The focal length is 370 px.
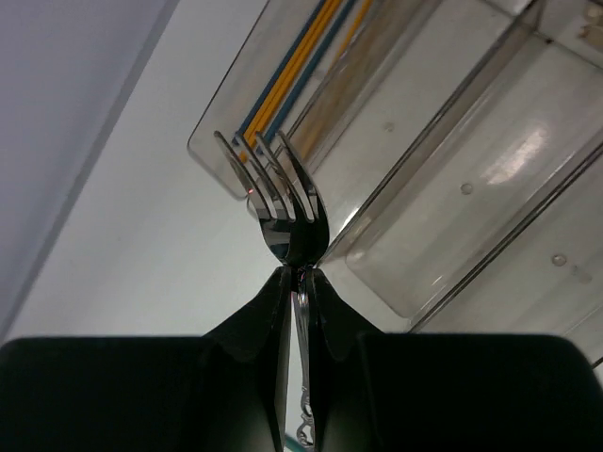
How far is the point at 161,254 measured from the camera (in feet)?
1.377

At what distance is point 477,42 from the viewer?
27.1 cm

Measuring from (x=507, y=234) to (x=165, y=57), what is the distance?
37.8 centimetres

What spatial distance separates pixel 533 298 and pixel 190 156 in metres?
0.335

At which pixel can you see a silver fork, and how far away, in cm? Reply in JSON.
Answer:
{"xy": [283, 212], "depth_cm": 13.4}

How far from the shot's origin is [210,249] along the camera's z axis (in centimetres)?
38.9

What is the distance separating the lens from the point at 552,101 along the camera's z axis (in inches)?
9.91

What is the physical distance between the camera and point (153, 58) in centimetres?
41.2

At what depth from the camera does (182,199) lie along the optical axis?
402 mm

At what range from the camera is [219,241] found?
0.383m

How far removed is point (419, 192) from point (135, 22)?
14.34 inches

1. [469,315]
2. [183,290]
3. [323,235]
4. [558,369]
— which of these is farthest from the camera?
[183,290]

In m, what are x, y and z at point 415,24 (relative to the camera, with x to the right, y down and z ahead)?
(0.092, -0.157, 0.288)

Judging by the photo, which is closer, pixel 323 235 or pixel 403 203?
pixel 323 235

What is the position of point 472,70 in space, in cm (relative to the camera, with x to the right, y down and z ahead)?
(12.9, -11.5, 27.3)

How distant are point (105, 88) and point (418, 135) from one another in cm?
36.9

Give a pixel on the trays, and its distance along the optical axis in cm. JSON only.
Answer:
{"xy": [452, 141], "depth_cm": 28.1}

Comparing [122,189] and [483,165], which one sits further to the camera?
[122,189]

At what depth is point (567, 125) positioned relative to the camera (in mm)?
249
